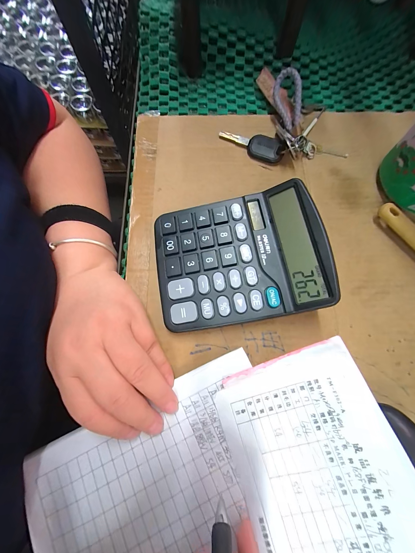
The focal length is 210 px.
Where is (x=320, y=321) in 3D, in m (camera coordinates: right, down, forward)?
(0.106, 0.042, 0.196)

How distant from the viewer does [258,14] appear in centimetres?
27.3

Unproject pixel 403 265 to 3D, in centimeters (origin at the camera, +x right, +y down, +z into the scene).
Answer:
(20.1, -1.2, 21.5)

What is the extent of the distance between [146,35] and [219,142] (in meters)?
0.189

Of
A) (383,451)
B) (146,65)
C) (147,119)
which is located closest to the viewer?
(383,451)

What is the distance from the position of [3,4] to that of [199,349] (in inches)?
60.33

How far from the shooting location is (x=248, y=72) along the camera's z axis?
297 millimetres

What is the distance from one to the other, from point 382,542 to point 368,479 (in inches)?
1.27

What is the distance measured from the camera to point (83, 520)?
0.147 meters

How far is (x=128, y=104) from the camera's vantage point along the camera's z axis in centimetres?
83.2

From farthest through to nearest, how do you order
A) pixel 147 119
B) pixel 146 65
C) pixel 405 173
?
pixel 146 65
pixel 147 119
pixel 405 173

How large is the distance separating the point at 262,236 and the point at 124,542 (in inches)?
9.76

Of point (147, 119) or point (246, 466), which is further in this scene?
point (147, 119)

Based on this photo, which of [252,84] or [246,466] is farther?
[252,84]

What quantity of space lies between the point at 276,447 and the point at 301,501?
0.109ft

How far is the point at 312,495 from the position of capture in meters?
0.143

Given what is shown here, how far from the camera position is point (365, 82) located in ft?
1.482

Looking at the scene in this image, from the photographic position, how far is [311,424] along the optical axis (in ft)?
0.502

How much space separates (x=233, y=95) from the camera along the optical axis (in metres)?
0.282

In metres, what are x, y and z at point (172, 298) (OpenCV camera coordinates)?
(-0.031, 0.019, 0.184)

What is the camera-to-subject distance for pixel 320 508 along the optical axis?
5.52 inches

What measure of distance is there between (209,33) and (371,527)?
50.4 cm

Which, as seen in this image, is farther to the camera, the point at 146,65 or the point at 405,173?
the point at 146,65
